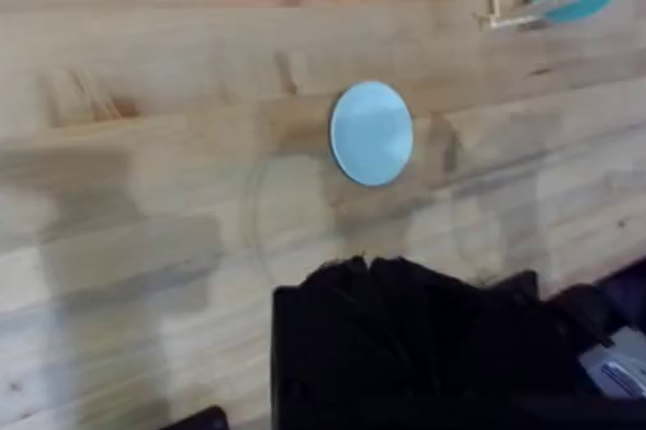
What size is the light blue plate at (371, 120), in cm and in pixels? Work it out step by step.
True span ~ 11.3 cm
Opposite edges: (371, 82), (371, 185)
Apparent span = 185 - 82 = 103 px
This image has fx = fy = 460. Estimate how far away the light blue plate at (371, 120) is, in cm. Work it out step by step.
Distance from the camera = focal length * true span / apparent span = 460 * 11.3 / 103 = 50.5 cm
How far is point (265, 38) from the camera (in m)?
0.457
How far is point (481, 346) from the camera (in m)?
0.141
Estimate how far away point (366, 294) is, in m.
0.167
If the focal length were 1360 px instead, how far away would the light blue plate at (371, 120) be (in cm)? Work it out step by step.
Distance from the camera = focal length * true span / apparent span = 1360 * 11.3 / 103 = 149.2 cm
